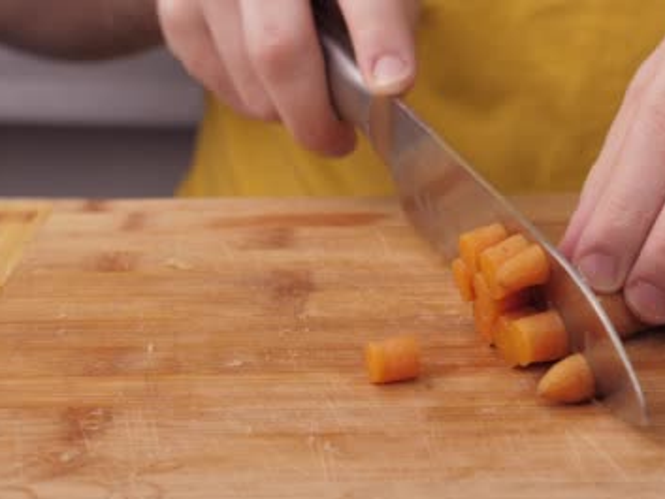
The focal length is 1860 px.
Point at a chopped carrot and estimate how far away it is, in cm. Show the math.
Position in the image: (535, 339)
Edge pixels: (502, 353), (564, 328)
Apparent size = sqrt((564 - 502)^2 + (353 - 328)^2) = 67 px
True size ≈ 1.9 cm
Depth = focal length * true size / apparent size = 1860 * 1.9 / 67 = 52.7 cm
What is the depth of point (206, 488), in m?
0.481
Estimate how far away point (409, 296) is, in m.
0.580
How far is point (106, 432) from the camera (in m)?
0.505
